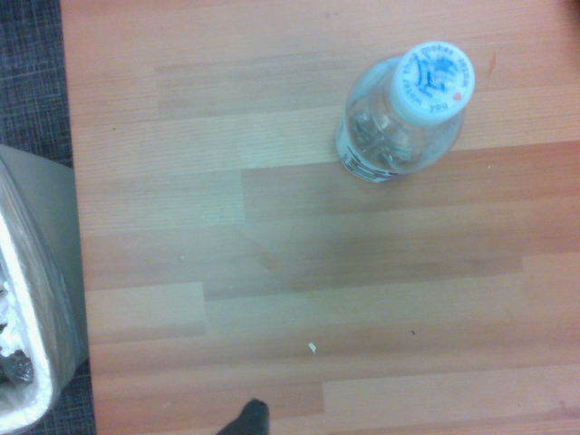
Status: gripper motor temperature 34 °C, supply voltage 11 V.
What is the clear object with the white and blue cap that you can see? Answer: It is a bottle.
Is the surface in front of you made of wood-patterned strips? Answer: Yes, it is.
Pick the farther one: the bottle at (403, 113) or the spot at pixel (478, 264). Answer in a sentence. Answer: The farther one is the spot at pixel (478, 264).
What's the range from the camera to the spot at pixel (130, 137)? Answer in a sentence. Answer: I'd estimate 0.437 m.
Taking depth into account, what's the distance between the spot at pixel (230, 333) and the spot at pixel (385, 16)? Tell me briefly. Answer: Around 0.278 m, point to point.
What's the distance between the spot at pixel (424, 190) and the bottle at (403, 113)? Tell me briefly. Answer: About 0.194 m apart.
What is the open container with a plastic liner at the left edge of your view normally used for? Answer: Holding rubbish.
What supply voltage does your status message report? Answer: The supply voltage is 11 V.
